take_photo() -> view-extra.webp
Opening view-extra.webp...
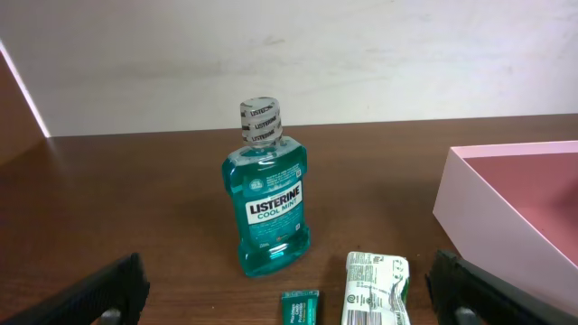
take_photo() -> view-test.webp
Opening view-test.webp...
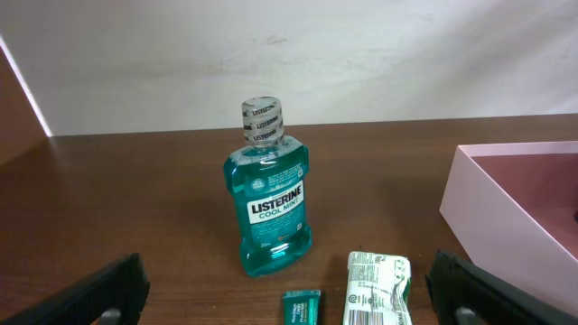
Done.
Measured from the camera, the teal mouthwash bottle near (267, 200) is 9.9in away.
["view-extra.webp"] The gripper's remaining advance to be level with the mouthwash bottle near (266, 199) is 5.5in.
